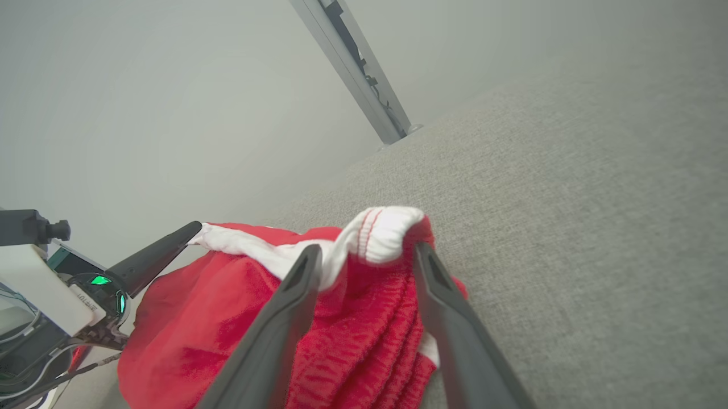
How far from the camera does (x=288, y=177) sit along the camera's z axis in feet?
2.099

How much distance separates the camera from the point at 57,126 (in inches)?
22.45

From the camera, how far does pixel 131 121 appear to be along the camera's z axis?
564 mm

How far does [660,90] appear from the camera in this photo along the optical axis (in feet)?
0.433

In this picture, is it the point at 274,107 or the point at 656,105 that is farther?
the point at 274,107

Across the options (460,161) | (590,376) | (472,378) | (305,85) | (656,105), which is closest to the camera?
(472,378)

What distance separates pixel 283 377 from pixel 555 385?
0.259ft

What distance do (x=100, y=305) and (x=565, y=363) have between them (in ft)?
0.931

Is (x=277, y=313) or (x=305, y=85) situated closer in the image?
(x=277, y=313)

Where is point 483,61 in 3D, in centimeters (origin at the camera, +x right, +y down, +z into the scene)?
(20.8, -28.7, 47.6)

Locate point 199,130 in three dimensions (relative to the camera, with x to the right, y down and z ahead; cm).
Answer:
(-33.8, -20.1, 57.5)

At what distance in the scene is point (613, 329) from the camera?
3.23 inches

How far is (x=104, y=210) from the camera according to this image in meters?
0.725

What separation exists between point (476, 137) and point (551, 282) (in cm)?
12.7

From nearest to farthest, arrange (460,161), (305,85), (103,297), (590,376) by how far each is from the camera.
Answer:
(590,376)
(460,161)
(103,297)
(305,85)

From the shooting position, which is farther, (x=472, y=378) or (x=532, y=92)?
(x=532, y=92)

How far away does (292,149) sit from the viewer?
59.5 cm

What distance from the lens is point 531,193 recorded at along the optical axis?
0.436 ft

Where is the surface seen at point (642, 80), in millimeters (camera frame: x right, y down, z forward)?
(152, -80, 144)

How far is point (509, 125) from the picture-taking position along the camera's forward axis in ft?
0.599

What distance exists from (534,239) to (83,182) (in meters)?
0.942

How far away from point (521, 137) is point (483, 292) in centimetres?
10.7

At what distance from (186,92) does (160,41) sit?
0.286 ft
